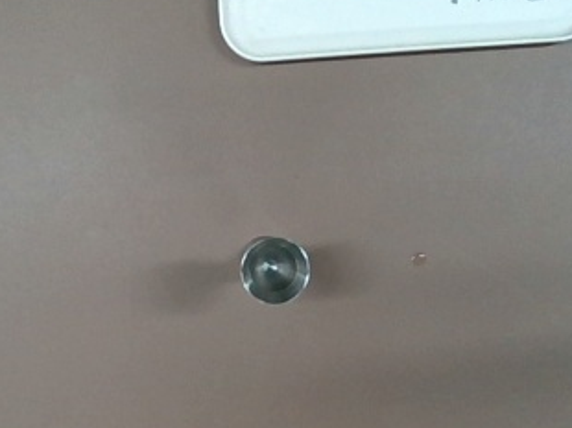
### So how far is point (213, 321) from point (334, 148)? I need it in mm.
Straight line: 179 mm.

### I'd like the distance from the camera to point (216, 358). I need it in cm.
It's about 61.3 cm away.

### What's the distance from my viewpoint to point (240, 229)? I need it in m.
About 0.614 m from the camera.

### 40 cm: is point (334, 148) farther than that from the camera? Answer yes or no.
Yes

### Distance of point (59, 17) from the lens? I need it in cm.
59.8 cm, roughly.

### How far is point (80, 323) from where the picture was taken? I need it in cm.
60.1 cm or so.

